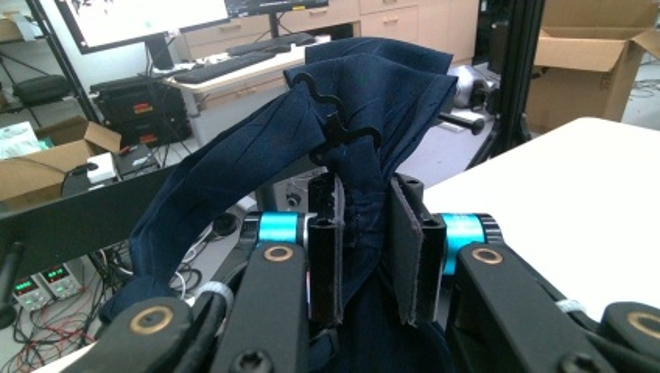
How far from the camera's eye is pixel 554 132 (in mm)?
598

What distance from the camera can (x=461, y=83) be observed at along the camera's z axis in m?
2.333

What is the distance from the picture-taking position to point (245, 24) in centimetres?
218.7

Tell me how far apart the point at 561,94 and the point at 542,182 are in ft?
5.549

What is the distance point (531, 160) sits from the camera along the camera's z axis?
51.9 centimetres

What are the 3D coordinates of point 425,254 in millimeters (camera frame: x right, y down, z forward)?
(22, 15, 75)

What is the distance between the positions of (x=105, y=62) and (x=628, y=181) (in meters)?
3.024

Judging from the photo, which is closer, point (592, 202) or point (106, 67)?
point (592, 202)

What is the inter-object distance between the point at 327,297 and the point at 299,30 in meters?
2.634

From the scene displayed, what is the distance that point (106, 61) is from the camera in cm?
247.4

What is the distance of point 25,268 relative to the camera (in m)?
0.120

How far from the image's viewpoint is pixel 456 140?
216.2 cm

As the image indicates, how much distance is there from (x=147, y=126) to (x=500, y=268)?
2803mm

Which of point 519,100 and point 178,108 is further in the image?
point 178,108

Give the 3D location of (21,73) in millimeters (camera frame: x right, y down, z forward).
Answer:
(-2134, -777, 2324)

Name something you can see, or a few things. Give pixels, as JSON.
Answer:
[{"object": "dark blue cloth", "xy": [257, 148]}, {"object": "black wavy hook", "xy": [330, 117]}]

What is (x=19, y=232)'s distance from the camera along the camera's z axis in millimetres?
117

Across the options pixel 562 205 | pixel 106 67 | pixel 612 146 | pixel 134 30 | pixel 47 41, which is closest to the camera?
pixel 562 205
